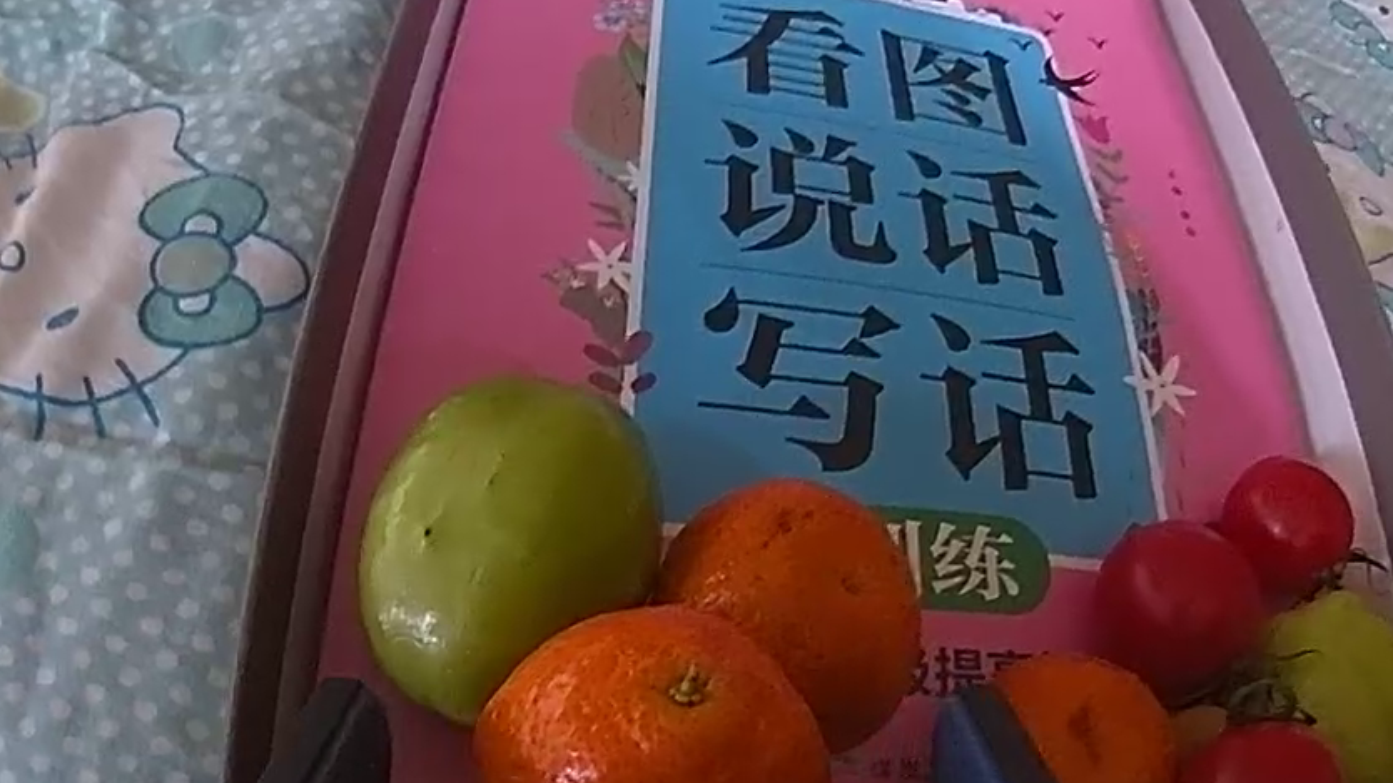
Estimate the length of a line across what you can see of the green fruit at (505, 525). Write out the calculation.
Physical span ≈ 4.8 cm
Edges: (366, 625), (638, 431)
Apparent span = √((638 − 366)² + (625 − 431)²) = 334 px
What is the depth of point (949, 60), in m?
0.259
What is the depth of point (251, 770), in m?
0.126
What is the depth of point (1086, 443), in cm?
20.2
